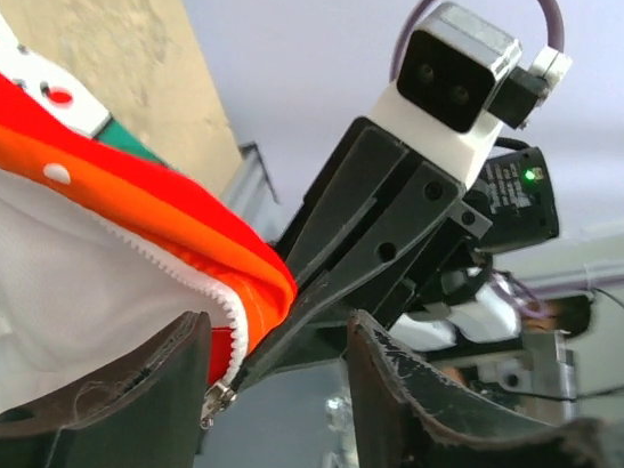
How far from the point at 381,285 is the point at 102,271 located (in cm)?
11.9

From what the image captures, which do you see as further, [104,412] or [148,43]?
[148,43]

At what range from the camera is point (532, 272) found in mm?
752

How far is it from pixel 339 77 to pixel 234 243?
0.52 meters

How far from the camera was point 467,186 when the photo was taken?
21.8 cm

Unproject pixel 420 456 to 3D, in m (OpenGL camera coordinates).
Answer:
(0.014, -0.029, -0.063)

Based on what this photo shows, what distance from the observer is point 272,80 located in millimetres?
640

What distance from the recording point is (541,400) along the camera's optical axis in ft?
2.19

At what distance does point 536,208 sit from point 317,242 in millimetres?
144

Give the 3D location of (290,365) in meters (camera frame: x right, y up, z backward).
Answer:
(-0.009, -0.055, -0.204)

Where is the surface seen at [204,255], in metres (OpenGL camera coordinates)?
(-0.035, -0.007, -0.161)

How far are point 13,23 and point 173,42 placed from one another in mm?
231

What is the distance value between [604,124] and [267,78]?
1.563 feet

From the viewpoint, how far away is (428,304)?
1.110 ft

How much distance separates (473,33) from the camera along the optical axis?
197 millimetres

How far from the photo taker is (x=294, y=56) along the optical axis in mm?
622

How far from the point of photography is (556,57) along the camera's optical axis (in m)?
0.21

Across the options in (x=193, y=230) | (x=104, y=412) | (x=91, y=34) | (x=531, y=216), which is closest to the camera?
(x=104, y=412)

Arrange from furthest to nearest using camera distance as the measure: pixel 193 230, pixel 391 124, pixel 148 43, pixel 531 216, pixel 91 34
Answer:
pixel 148 43 → pixel 91 34 → pixel 531 216 → pixel 391 124 → pixel 193 230

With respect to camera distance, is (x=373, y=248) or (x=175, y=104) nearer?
(x=373, y=248)

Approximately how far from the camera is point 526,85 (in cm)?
20.0

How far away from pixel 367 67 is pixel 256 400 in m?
0.43

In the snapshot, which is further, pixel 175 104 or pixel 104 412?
pixel 175 104
